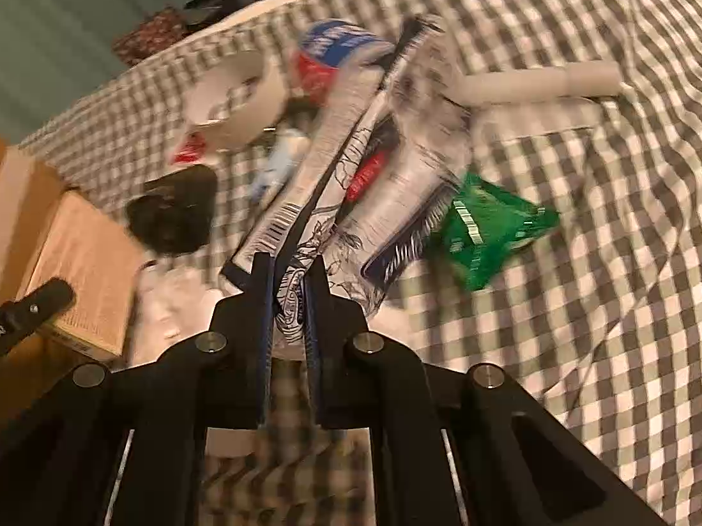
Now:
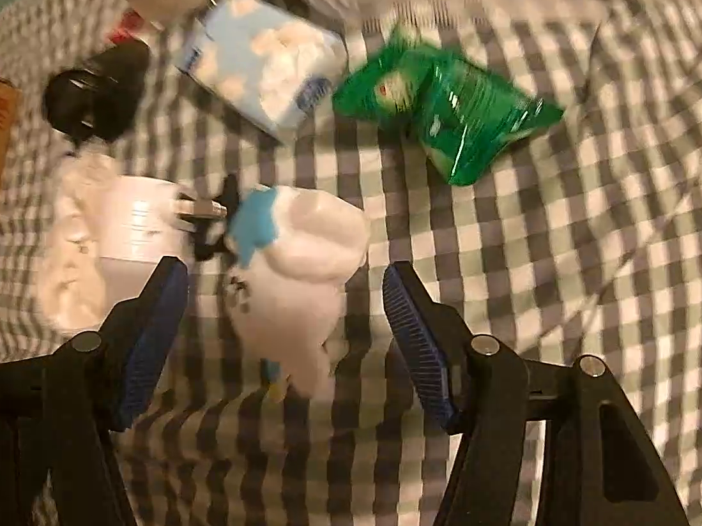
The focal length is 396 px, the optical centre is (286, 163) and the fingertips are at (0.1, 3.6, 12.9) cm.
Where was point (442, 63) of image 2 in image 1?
[462, 188]
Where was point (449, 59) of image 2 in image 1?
[467, 182]
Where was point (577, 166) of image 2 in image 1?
[570, 259]
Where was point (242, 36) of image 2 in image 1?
[300, 170]
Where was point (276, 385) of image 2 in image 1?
[343, 442]
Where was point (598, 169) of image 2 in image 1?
[588, 258]
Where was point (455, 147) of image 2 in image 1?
[470, 259]
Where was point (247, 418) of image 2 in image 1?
[319, 470]
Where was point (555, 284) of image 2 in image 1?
[554, 351]
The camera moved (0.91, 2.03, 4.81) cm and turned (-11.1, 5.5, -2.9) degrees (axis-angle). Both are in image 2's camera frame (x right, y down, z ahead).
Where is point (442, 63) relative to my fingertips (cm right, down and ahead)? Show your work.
Same point in image 1: (462, 188)
Lens distortion: too large to triangulate
Estimated depth ≈ 13.0 cm
Right of the camera ≈ 5.6 cm
Down from the camera ≈ -3.6 cm
Offset = (right, down, depth) − fingertips = (5.6, -3.6, 13.0) − (0.1, 3.6, 12.9) = (5.5, -7.2, 0.1) cm
Would closing now pinch that exact spot? no
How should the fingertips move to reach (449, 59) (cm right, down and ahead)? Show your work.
Same point in image 1: (467, 182)
Lens distortion: too large to triangulate
Estimated depth ≈ 13.1 cm
Right of the camera ≈ 5.9 cm
Down from the camera ≈ -3.8 cm
Offset = (right, down, depth) − fingertips = (5.9, -3.8, 13.1) − (0.1, 3.6, 12.9) = (5.8, -7.4, 0.2) cm
Would closing now pinch that exact spot? no
